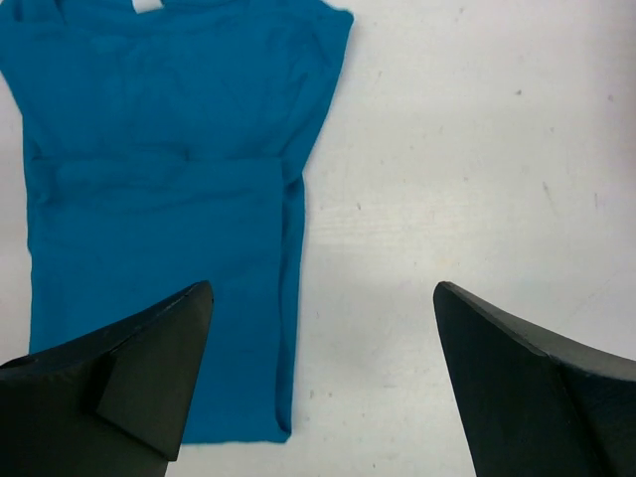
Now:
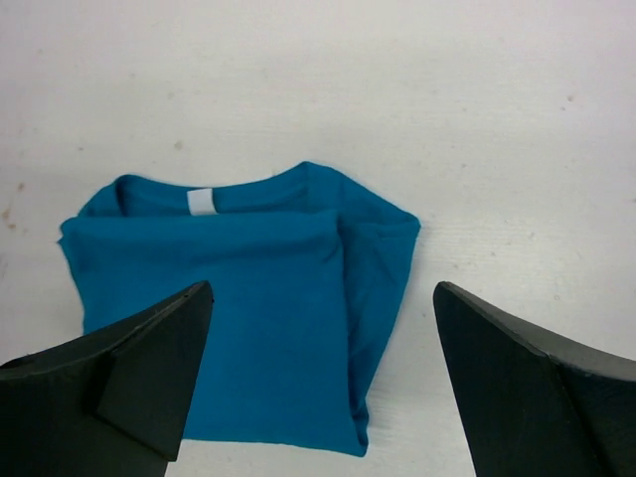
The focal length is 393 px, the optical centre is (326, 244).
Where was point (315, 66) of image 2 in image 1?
out of view
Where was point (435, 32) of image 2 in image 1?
out of view
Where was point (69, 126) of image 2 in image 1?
out of view
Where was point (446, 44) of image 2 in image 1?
out of view
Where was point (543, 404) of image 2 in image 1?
on the gripper
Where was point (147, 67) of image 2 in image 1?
out of view
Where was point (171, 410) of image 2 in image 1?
on the gripper
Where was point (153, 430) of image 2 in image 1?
on the gripper
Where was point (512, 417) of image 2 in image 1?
on the gripper
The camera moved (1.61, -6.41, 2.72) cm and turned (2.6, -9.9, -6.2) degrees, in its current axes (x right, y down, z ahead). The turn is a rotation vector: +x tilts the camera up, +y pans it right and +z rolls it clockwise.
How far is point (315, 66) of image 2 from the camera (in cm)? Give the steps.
Match in image 1: out of view, so can't triangulate
Depth by eye ≈ 30.8 cm
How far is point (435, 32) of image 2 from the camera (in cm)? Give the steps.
Match in image 1: out of view, so can't triangulate
Depth by eye ≈ 29.2 cm
